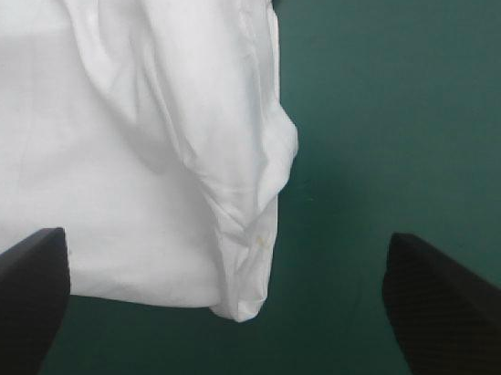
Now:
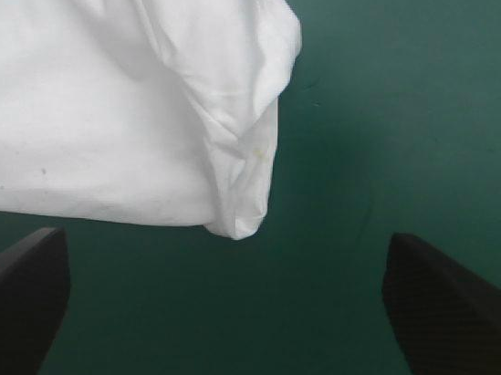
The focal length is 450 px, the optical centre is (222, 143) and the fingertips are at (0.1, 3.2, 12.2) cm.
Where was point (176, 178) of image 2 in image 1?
[187, 262]
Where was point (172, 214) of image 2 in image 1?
[181, 296]
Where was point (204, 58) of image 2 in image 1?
[218, 162]
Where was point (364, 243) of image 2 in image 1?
[354, 327]
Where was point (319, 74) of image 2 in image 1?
[314, 172]
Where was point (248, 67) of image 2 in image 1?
[254, 168]
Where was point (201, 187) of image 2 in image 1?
[209, 271]
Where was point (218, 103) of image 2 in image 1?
[228, 198]
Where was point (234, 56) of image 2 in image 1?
[243, 159]
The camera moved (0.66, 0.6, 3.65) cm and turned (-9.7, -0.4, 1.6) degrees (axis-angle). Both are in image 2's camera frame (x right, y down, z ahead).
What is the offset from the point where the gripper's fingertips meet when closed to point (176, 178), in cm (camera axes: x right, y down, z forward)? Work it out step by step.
Match in image 1: (187, 262)
Lens distortion: small
With the camera's turn undone = (187, 262) rotated by (9.7, 0.4, -1.6) degrees = (193, 184)
Disparity in x = 193 − 176 = 17 px
Pixels from centre = 193 − 222 = -29 px
Depth = (focal length × move right − pixels from centre × move ahead) / disparity = (450 × 0.66 − (-29) × 3.65) / 17 = (297 − (-105.85)) / 17 = 402.85 / 17 = 23.7 cm
Right of the camera = (x − centre x) × depth / focal length = (176 − 222) × 23.7 / 450 = -2.4 cm
Down from the camera = (y − centre y) × depth / focal length = (178 − 143) × 23.7 / 450 = 1.8 cm
Offset = (right, down, depth) − fingertips = (-2.4, 1.8, 23.7) − (0.1, 3.2, 12.2) = (-2.5, -1.4, 11.5) cm
Between the fingers? no
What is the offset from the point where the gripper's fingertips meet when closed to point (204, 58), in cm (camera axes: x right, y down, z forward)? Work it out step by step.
Match in image 1: (218, 162)
Lens distortion: small
With the camera's turn undone = (218, 162) rotated by (9.7, 0.4, -1.6) degrees = (221, 86)
Disparity in y = 86 − 58 = 28 px
Pixels from centre = 86 − 143 = -57 px
Depth = (focal length × move down − pixels from centre × move ahead) / disparity = (450 × 0.6 − (-57) × 3.65) / 28 = (270 − (-208.05)) / 28 = 478.05 / 28 = 17.1 cm
Right of the camera = (x − centre x) × depth / focal length = (204 − 222) × 17.1 / 450 = -0.7 cm
Down from the camera = (y − centre y) × depth / focal length = (58 − 143) × 17.1 / 450 = -3.2 cm
Offset = (right, down, depth) − fingertips = (-0.7, -3.2, 17.1) − (0.1, 3.2, 12.2) = (-0.8, -6.4, 4.9) cm
Between the fingers? no
